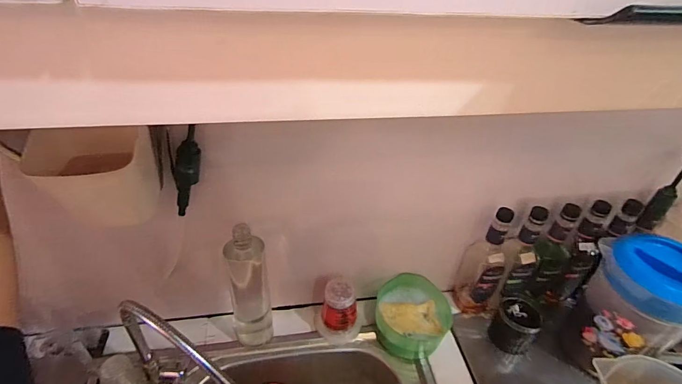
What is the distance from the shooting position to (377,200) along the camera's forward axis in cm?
75.9

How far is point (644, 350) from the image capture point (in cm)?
63.4

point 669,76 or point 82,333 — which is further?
point 82,333

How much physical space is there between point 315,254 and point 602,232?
0.604 meters

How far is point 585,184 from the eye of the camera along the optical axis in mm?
765

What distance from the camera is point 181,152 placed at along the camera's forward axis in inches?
20.08

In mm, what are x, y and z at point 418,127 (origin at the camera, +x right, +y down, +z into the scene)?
(162, -135, 751)

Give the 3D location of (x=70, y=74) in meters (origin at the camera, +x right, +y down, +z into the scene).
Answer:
(-0.135, -0.058, 0.181)

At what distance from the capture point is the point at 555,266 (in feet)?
2.543

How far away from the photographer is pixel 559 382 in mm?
680

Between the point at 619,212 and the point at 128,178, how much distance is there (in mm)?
869

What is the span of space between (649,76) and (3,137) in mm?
660

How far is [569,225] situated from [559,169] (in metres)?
0.133

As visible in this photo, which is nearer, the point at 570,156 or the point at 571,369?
the point at 571,369

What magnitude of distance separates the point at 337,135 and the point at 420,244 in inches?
12.35

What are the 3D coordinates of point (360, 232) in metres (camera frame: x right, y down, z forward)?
(0.041, 0.084, 0.763)

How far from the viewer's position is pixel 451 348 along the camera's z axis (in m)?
0.742

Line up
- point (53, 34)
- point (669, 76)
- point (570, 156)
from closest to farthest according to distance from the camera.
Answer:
point (53, 34)
point (669, 76)
point (570, 156)

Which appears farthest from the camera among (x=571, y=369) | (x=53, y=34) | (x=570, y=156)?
(x=570, y=156)

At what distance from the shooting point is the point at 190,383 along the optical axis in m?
0.653

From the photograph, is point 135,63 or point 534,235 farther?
point 534,235

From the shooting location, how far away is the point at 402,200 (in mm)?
775
